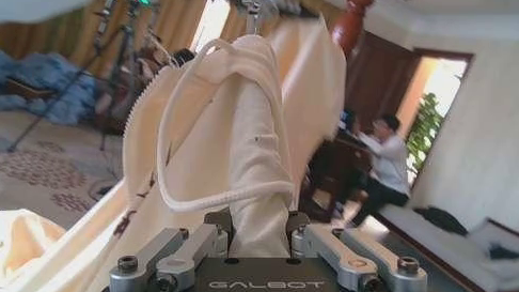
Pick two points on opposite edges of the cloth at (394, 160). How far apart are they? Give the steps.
Actual size: about 33.4 cm
Edge pixels: (373, 168), (407, 156)
Apparent size = sqrt((407 - 373)^2 + (168 - 156)^2) = 36 px
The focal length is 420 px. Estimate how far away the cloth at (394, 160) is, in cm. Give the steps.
Depth = focal length * actual size / apparent size = 420 * 33.4 / 36 = 389.7 cm
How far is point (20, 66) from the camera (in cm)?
379.2
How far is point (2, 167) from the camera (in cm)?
240.5
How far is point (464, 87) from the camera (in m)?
4.438
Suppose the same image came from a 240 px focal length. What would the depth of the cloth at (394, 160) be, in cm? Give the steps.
Depth = focal length * actual size / apparent size = 240 * 33.4 / 36 = 222.7 cm
